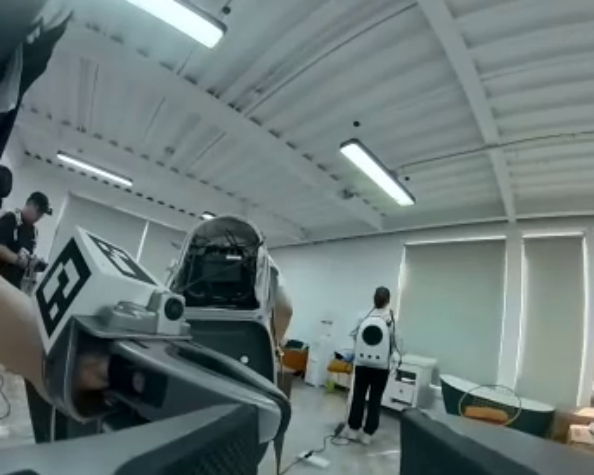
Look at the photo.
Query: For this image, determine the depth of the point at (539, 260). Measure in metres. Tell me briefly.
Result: Close to 2.39 metres.
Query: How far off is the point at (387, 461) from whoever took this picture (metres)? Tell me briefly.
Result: The point at (387, 461) sits about 1.60 metres away.
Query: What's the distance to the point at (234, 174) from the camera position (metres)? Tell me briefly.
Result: I'd say 3.64 metres.
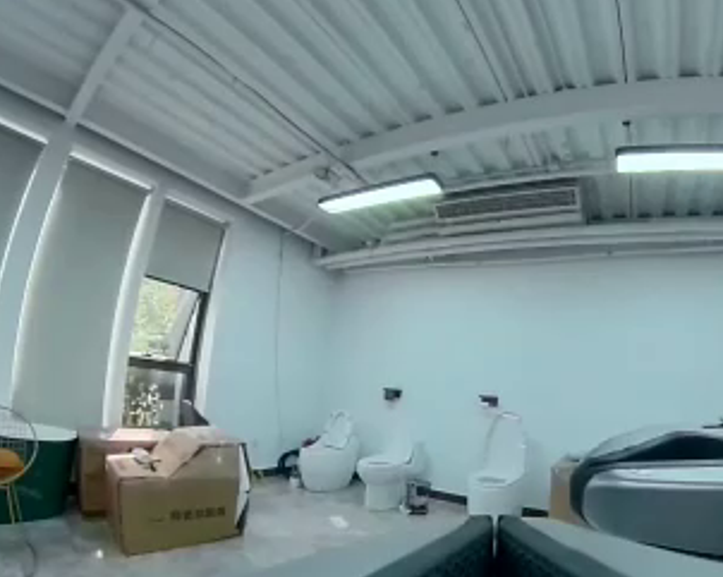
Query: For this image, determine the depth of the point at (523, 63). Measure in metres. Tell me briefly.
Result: Close to 1.71 metres.
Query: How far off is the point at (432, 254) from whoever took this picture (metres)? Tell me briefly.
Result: The point at (432, 254) sits about 3.56 metres away.
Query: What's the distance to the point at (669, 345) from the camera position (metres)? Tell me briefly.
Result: I'd say 2.22 metres.
